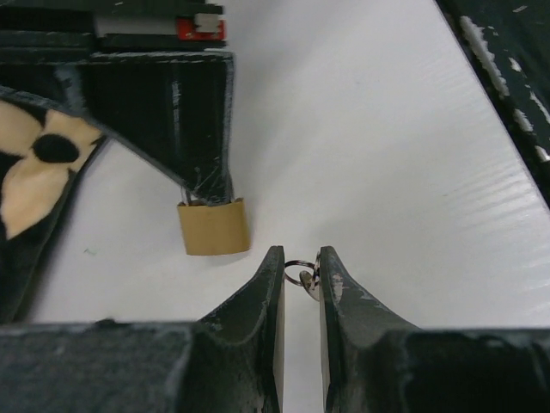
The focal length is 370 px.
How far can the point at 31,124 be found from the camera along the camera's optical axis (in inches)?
11.58

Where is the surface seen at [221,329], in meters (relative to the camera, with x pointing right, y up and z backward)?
(-0.010, -0.024, -0.074)

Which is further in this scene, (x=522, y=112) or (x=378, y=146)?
(x=378, y=146)

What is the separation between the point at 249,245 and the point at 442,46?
0.15 metres

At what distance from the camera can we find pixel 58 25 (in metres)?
0.14

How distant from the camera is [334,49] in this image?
0.700 feet

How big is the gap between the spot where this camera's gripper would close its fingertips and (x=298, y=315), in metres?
0.06

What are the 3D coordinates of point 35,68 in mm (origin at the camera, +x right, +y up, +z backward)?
(-86, 50, -141)

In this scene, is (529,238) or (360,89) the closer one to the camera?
(529,238)

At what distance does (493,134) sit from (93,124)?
0.17m

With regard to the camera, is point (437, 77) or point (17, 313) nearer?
point (437, 77)

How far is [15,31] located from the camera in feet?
0.42

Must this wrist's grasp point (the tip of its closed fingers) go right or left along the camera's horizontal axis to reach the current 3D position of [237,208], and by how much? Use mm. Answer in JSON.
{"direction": "left", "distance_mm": 33}

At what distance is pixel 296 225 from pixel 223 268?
5.8 cm

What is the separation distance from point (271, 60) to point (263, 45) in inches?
0.60

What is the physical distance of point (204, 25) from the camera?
0.15m

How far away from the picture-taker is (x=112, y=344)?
0.04 meters

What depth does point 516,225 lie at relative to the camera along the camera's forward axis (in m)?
0.14

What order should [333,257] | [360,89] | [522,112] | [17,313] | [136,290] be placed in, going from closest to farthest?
[333,257] → [522,112] → [360,89] → [136,290] → [17,313]

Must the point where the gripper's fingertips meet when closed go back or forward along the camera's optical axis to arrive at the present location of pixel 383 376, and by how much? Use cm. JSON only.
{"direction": "back", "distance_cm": 11.1}

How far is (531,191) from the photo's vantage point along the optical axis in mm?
144

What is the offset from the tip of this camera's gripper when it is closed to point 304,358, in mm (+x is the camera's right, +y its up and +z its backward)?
(3, -60, -43)

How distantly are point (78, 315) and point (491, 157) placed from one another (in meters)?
0.32

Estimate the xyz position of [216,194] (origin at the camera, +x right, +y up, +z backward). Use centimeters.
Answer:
(-3.0, 0.7, -19.9)

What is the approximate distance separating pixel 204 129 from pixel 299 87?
7.5 cm

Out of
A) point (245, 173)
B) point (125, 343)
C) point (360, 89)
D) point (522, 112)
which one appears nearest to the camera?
point (125, 343)

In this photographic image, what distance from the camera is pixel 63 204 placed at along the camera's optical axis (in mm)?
338
